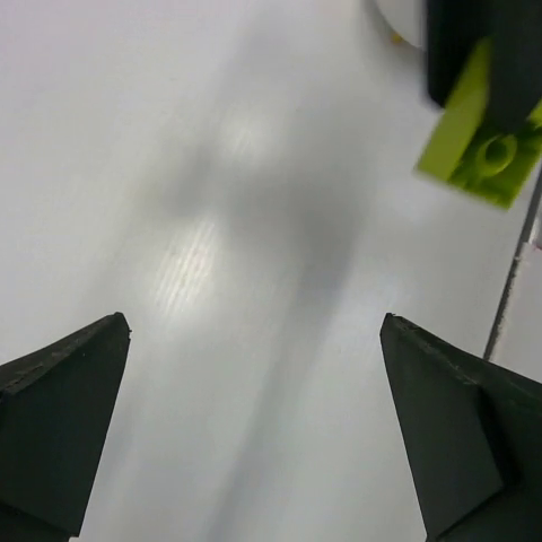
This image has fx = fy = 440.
Would the lime green lego remain out ahead of the end effector after it moves 3.3 centimeters forward?
1: No
2: Yes
Answer: 2
lateral delta fingertips to the lime green lego
1: 7.3 centimeters left
2: 7.3 centimeters right
Answer: 2
